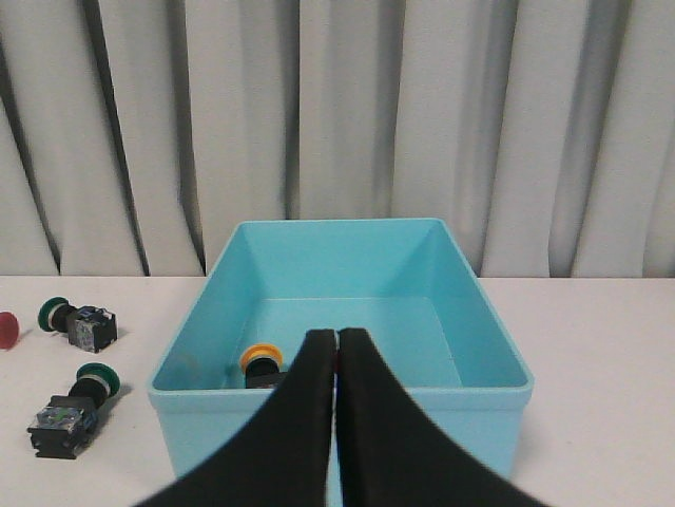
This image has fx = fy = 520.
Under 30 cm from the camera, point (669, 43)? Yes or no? No.
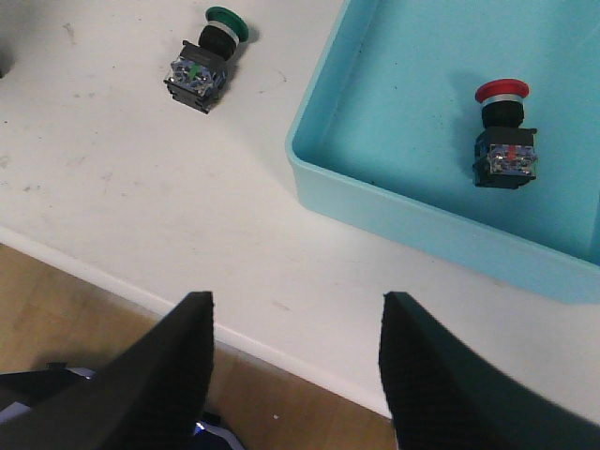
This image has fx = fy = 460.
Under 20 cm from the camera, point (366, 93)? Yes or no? No.
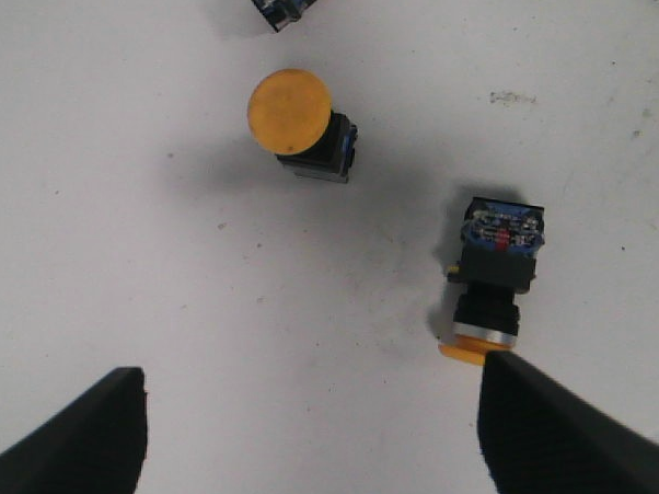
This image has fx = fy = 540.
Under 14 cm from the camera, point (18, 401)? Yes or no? No.
